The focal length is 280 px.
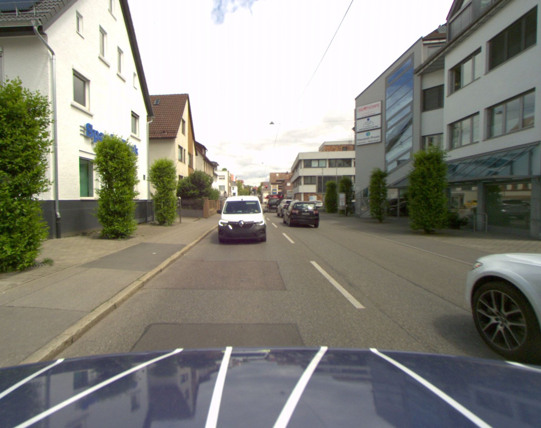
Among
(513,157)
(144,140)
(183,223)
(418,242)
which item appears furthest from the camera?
(183,223)

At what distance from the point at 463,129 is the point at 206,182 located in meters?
17.9

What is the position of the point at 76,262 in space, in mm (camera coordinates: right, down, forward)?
(-4871, 1202, 6373)

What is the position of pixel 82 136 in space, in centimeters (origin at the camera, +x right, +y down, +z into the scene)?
(-763, -310, 1023)

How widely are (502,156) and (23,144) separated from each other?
61.0ft

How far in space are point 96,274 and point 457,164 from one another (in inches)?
770

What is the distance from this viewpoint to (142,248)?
28.6ft

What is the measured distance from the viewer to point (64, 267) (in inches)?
228

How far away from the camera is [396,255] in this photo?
9576 millimetres

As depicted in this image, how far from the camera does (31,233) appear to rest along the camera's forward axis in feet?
16.6

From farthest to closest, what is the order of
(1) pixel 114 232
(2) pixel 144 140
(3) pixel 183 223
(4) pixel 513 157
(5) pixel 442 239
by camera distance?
(3) pixel 183 223 → (2) pixel 144 140 → (4) pixel 513 157 → (5) pixel 442 239 → (1) pixel 114 232

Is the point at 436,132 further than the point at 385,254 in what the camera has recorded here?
Yes

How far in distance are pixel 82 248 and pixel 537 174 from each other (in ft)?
55.7

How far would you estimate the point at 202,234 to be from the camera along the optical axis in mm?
12644

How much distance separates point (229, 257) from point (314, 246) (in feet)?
11.1

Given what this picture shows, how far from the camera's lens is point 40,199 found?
5032 mm

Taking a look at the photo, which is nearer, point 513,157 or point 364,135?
point 513,157

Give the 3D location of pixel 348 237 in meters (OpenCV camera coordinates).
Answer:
(3.44, 1.07, 13.86)

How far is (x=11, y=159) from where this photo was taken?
4501 mm

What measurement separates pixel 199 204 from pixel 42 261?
17694 millimetres

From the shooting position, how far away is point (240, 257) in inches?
331

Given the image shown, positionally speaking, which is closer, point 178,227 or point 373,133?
point 178,227

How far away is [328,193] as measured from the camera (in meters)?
35.4
